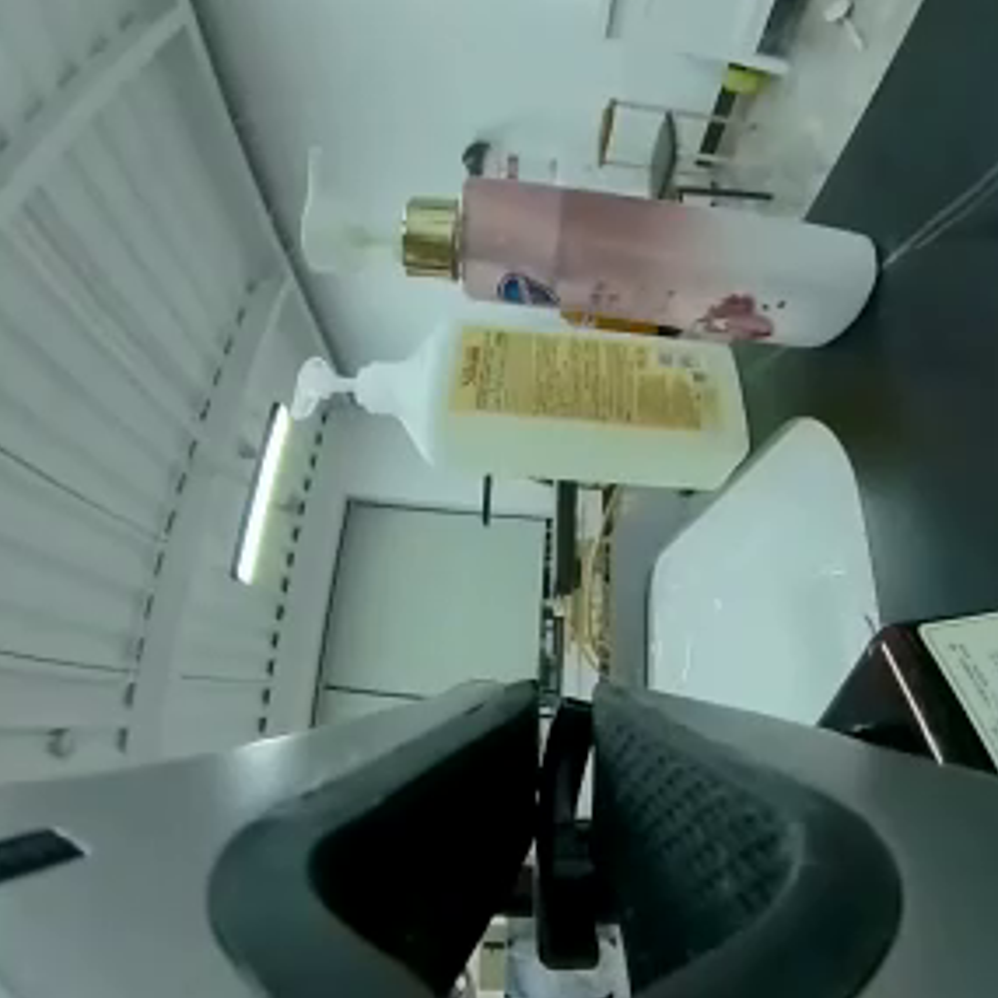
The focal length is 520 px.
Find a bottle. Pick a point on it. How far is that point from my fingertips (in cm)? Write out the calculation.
Where the fingertips would meet: at (539, 680), depth: about 10.7 cm
Bottle: at (702, 274), depth: about 21.2 cm
Forward = object depth - fingertip depth = 21.2 - 10.7 = 10.5 cm
Right of the fingertips: about 6.1 cm
Down from the fingertips: about -11.9 cm
Distance = sqrt(forward^2 + right^2 + down^2) = sqrt(10.5^2 + 6.1^2 + (-11.9)^2) = 17.0 cm
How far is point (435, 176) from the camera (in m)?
2.97
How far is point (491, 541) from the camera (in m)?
5.02
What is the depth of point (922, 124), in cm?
17.8
